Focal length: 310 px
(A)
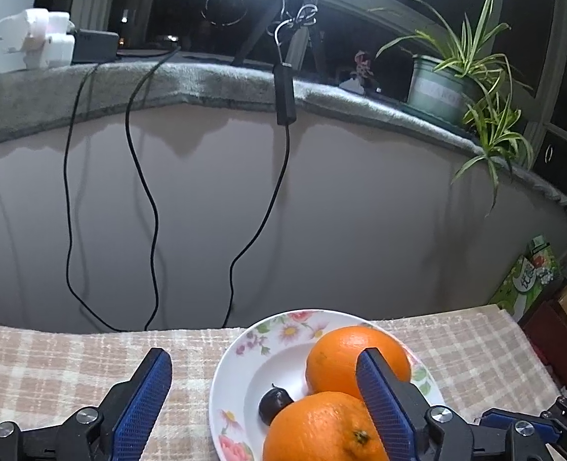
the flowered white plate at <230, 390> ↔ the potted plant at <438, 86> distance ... 20.9 inches.
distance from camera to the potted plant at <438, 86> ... 17.4 inches.
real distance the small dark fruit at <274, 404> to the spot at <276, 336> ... 2.2 inches.
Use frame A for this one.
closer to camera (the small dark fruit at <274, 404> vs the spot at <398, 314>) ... The small dark fruit at <274, 404>.
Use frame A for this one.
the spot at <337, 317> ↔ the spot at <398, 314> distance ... 17.4 inches.
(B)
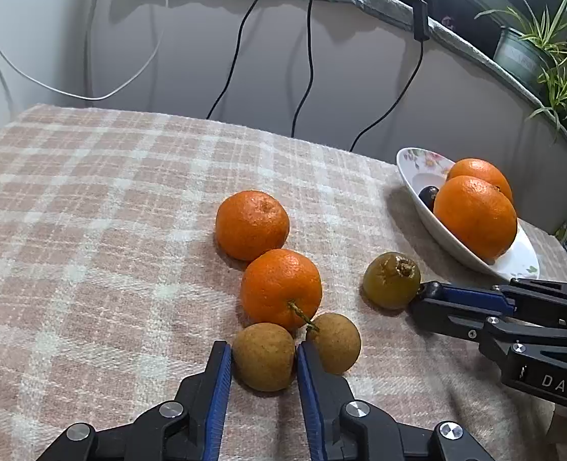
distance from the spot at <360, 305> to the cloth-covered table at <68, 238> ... 6.6 inches.
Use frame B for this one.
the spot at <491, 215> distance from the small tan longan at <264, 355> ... 7.3 inches.
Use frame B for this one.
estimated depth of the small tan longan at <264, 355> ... 4.3 inches.
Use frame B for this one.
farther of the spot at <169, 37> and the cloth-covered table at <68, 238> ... The spot at <169, 37>.
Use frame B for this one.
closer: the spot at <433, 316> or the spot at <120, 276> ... The spot at <120, 276>.
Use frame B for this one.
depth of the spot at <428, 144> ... 20.0 inches.
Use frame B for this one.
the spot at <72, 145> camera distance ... 7.9 inches.
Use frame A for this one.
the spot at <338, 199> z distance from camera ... 16.8 inches.
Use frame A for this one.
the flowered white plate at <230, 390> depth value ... 7.0 inches.
